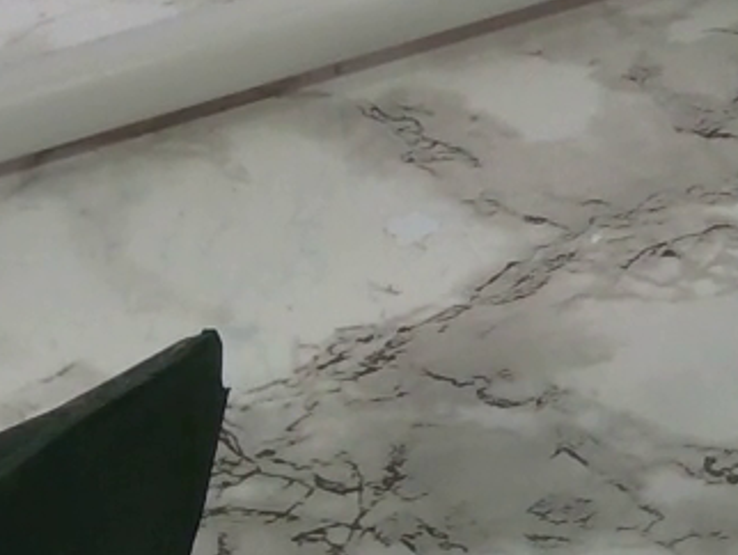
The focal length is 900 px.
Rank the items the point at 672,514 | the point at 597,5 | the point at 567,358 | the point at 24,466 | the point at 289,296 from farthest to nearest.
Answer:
the point at 597,5
the point at 289,296
the point at 567,358
the point at 672,514
the point at 24,466

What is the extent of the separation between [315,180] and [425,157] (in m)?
0.031

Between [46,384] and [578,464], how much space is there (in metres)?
0.135

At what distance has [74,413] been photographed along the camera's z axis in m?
0.116

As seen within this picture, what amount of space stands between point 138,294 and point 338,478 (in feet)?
0.255

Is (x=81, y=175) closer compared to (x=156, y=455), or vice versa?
(x=156, y=455)

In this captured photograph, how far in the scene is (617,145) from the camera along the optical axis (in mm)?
239

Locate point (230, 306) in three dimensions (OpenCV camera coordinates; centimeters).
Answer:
(-3.5, 0.7, 24.2)

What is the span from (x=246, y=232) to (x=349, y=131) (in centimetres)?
4.2

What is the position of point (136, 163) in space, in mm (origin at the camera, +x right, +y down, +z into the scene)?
(-67, -33, 274)

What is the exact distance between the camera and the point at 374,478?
8.24 inches

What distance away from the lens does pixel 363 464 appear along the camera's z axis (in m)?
0.212

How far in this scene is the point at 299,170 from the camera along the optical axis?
0.259 m

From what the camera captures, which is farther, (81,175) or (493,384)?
(81,175)

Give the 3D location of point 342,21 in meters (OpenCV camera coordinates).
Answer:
(-0.007, -0.073, 0.256)

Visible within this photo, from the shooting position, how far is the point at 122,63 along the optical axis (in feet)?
0.855

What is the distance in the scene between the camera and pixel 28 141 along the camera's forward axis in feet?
0.885

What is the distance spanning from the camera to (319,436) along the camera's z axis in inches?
8.56

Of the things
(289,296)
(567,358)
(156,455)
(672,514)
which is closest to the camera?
(156,455)

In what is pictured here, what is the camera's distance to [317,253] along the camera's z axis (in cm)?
24.4

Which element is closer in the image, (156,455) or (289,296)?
(156,455)

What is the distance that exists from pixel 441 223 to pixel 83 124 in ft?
0.351

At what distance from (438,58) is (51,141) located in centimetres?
11.3
